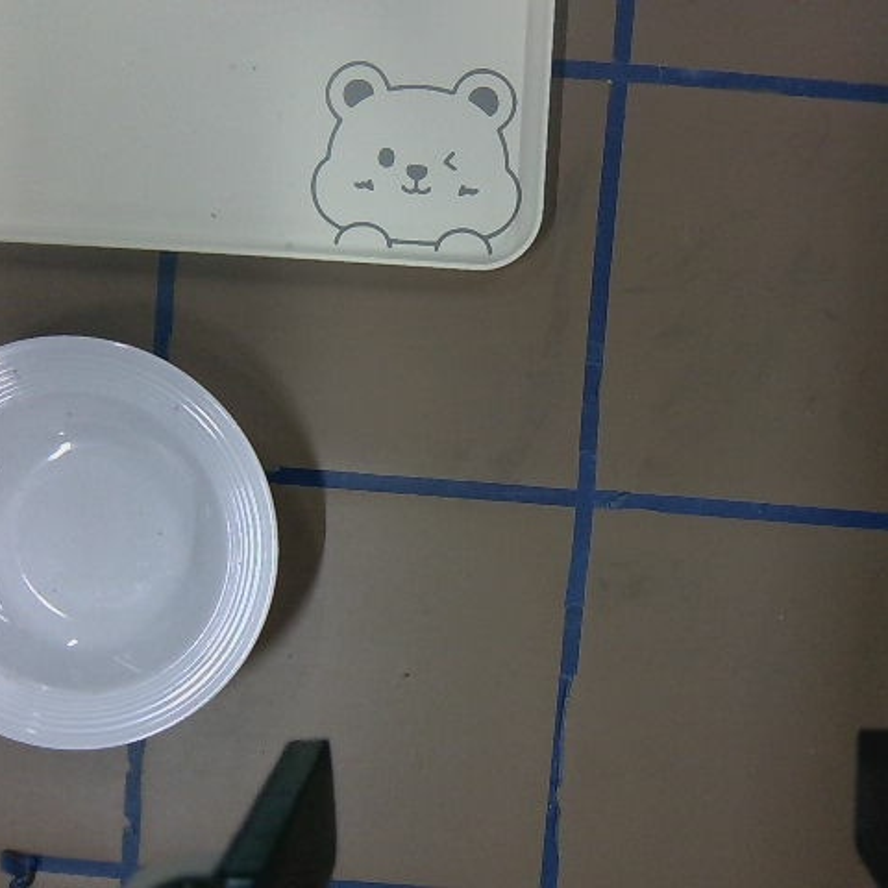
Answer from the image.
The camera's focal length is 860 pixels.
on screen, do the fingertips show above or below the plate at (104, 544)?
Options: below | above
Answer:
below
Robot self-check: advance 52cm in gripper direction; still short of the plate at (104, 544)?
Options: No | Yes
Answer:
No
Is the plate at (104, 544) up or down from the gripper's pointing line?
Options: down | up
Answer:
down
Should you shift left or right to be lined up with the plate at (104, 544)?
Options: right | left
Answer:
left
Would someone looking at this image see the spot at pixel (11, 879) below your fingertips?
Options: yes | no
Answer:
yes
